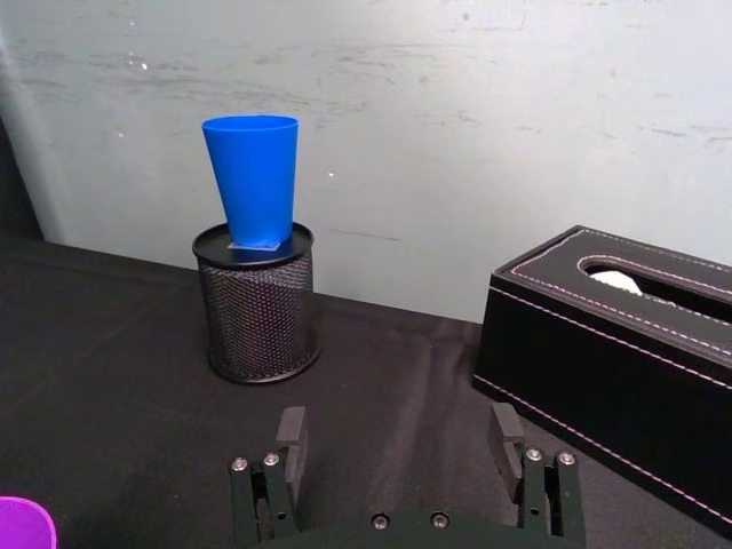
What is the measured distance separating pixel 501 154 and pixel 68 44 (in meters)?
0.728

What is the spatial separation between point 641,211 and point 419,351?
1.227 ft

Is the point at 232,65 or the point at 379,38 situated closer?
the point at 379,38

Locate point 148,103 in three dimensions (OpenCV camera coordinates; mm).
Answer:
(-358, -283, 737)

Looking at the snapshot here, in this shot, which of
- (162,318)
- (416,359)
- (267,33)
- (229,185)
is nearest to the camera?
(229,185)

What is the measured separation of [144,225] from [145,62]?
0.301m

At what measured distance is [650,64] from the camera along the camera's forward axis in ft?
1.575

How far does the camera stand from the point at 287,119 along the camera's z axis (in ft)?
1.042

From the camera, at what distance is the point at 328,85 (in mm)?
615

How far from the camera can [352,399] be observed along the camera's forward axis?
0.315 metres

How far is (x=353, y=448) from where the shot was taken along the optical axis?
0.908 ft

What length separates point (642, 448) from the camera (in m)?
0.247

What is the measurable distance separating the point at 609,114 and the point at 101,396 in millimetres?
573

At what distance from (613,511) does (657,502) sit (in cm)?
2.7

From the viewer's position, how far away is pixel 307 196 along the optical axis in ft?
2.314

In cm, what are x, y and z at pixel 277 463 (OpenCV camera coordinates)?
(-2.7, 5.9, 14.0)

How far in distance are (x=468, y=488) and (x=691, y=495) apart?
115mm

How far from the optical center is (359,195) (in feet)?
2.205

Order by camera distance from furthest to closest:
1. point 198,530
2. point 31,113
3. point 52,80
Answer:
1. point 31,113
2. point 52,80
3. point 198,530

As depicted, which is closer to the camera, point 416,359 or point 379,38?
point 416,359

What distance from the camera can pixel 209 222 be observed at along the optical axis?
31.61 inches

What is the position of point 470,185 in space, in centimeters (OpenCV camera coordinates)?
(14.2, -12.1, 60.7)

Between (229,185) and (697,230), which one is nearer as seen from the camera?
(229,185)
